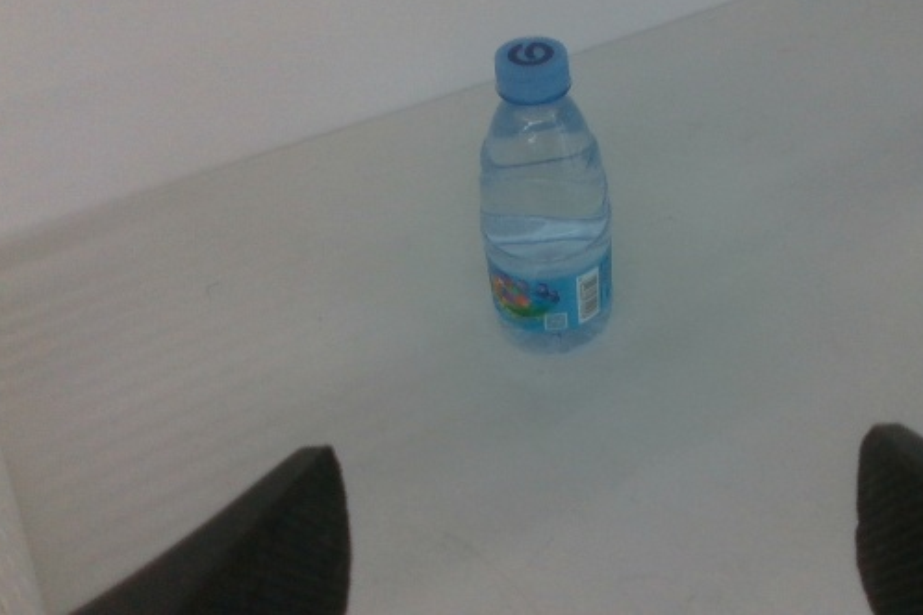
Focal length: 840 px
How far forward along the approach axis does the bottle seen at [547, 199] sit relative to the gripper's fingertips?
0.274 meters
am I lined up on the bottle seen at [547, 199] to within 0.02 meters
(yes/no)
no
